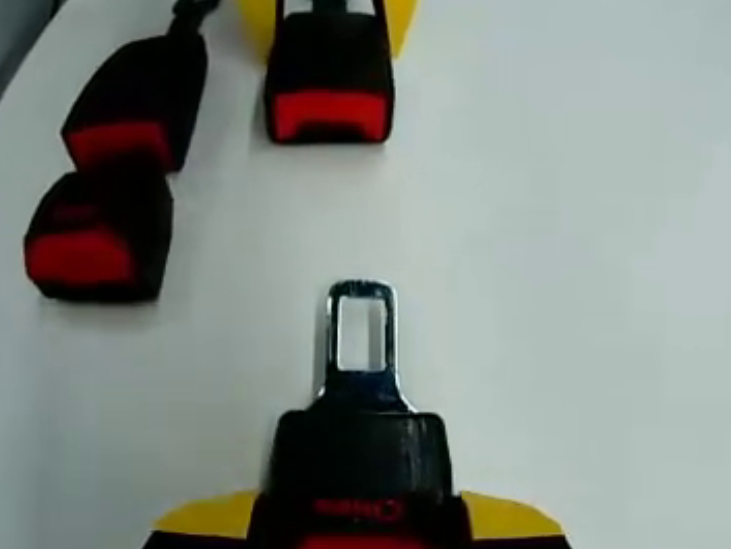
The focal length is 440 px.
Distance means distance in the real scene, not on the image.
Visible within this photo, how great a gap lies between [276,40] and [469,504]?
0.620 ft

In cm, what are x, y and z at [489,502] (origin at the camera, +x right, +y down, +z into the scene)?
(3.1, 5.5, 9.4)

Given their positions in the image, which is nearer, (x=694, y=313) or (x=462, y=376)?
(x=462, y=376)

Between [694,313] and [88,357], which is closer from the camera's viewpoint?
[88,357]

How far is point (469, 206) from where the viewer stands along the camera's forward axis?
176 mm

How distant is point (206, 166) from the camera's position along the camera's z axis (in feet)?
0.57

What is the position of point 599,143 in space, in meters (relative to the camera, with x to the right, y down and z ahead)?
(0.124, -0.069, 0.202)

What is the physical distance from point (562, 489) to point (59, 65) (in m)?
0.34

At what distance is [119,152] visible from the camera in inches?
5.84

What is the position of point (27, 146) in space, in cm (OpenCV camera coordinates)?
(-17.4, -6.9, 17.2)

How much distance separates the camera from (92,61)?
20.0 centimetres

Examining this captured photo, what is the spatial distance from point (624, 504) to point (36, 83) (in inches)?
14.41

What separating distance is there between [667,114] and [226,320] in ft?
0.94

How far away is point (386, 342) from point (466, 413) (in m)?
0.04

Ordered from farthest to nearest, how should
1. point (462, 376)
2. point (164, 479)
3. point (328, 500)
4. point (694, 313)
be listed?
1. point (694, 313)
2. point (462, 376)
3. point (164, 479)
4. point (328, 500)

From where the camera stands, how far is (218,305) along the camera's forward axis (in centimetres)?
14.9

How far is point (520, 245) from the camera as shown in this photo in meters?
0.17

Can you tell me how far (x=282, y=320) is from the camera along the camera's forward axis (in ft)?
0.49

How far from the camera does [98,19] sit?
0.22 metres

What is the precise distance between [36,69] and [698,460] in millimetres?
416

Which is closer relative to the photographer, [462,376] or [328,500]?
[328,500]

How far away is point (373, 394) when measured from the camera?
0.14 m

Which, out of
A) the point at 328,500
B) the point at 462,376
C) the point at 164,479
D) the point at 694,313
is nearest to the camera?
the point at 328,500
